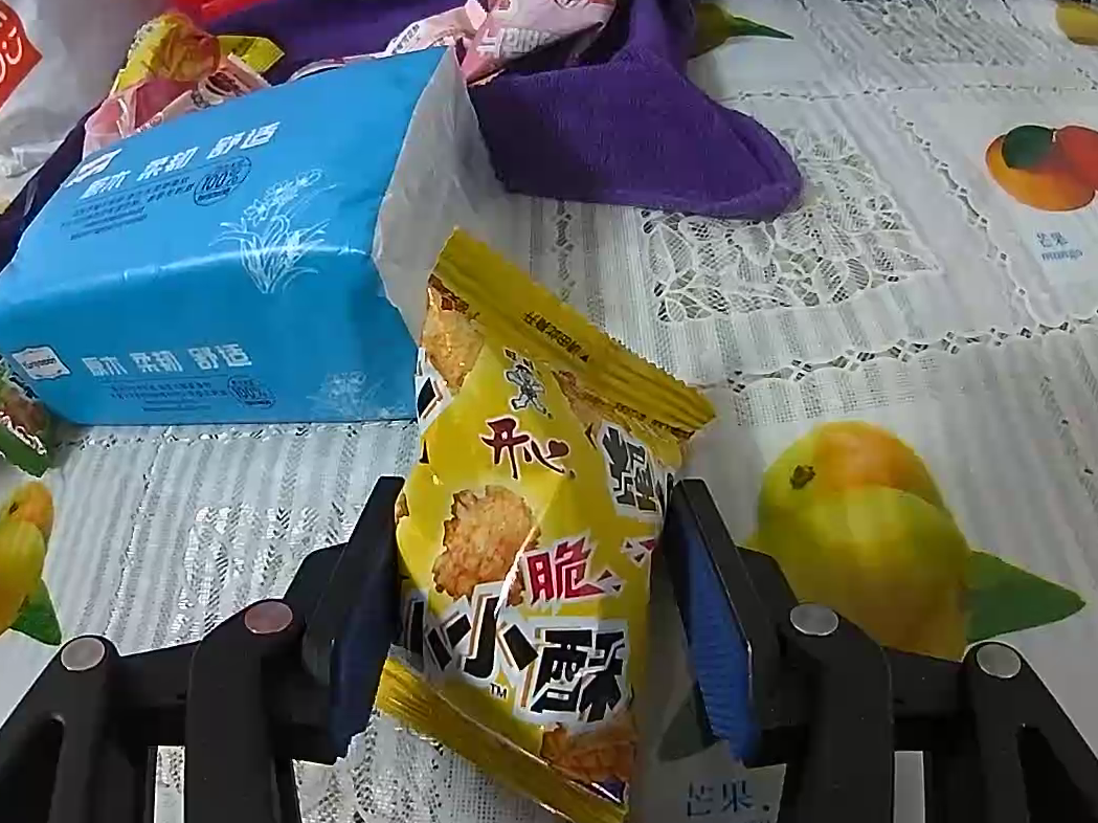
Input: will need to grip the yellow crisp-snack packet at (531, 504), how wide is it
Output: Around 4.0 cm across.
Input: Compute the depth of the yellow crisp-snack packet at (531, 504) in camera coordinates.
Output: Around 8.9 cm.
